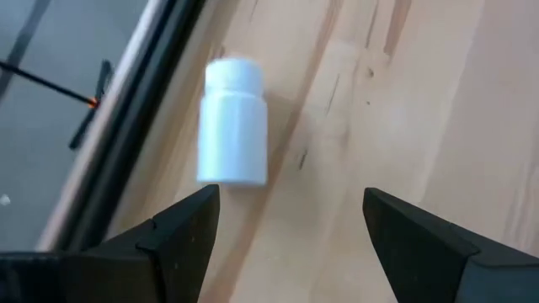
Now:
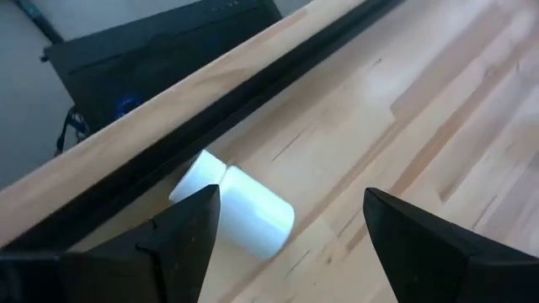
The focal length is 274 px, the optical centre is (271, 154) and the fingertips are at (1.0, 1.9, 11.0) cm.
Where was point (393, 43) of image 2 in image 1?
out of view
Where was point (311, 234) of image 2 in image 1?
[332, 60]
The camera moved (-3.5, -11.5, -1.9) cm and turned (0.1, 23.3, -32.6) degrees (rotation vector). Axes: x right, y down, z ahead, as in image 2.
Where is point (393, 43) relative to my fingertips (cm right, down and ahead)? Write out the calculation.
Same point in image 1: out of view, so can't triangulate
Depth ≈ 25.7 cm
Right of the camera ≈ 11.6 cm
Down from the camera ≈ -10.6 cm
Offset = (right, down, depth) − fingertips = (11.6, -10.6, 25.7) − (1.0, 1.9, 11.0) = (10.6, -12.5, 14.7) cm
Would the fingertips close on that exact spot? no
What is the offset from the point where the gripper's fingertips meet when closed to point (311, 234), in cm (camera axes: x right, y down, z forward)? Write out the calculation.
Same point in image 1: (332, 60)
Lens distortion: small
With the camera's turn undone = (332, 60) rotated by (-0.1, -23.3, 32.6) degrees = (264, 80)
Disparity in y = 80 − 234 = -154 px
Pixels from centre = 80 − 154 = -74 px
Depth = (focal length × move down − pixels from centre × move ahead) / disparity = (274 × (-11.5) − (-74) × (-1.9)) / (-154) = (-3151 − 140.6) / (-154) = -3291.6 / (-154) = 21.4 cm
Right of the camera = (x − centre x) × depth / focal length = (311 − 271) × 21.4 / 274 = 3.1 cm
Down from the camera = (y − centre y) × depth / focal length = (234 − 154) × 21.4 / 274 = 6.2 cm
Offset = (right, down, depth) − fingertips = (3.1, 6.2, 21.4) − (1.0, 1.9, 11.0) = (2.1, 4.3, 10.4) cm
Would the fingertips close on that exact spot? no
